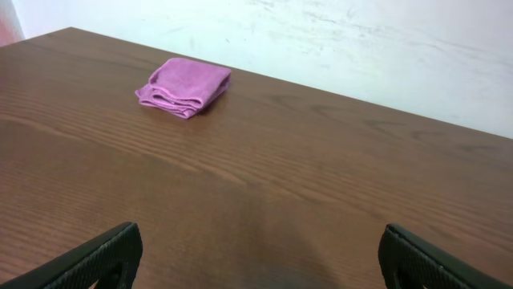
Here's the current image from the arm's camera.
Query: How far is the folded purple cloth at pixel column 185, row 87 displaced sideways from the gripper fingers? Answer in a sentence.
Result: The side-to-side move that centers the gripper on the folded purple cloth is 4.8 inches left.
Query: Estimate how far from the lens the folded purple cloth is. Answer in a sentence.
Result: The camera is separated from the folded purple cloth by 17.0 inches.
